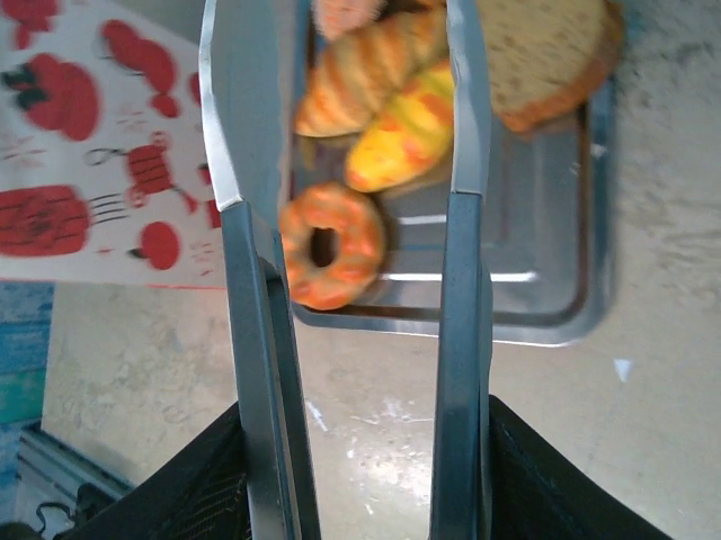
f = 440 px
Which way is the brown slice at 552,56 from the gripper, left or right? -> Right
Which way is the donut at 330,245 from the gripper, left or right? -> Left
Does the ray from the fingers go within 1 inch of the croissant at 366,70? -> No
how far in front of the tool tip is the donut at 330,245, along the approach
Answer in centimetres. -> ~28.0 centimetres
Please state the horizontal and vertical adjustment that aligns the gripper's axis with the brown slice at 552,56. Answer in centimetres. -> Right 11.2 centimetres, up 6.3 centimetres
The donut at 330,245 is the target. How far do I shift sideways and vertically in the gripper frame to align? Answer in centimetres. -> Left 3.2 centimetres, down 8.9 centimetres
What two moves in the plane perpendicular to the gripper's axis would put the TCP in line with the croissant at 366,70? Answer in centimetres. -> Left 0.1 centimetres, up 5.1 centimetres
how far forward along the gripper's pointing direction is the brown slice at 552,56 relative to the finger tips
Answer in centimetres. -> ~22.8 centimetres
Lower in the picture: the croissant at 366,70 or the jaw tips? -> The jaw tips
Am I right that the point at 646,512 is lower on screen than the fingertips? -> Yes
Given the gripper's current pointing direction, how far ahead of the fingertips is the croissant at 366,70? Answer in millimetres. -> ~288 millimetres
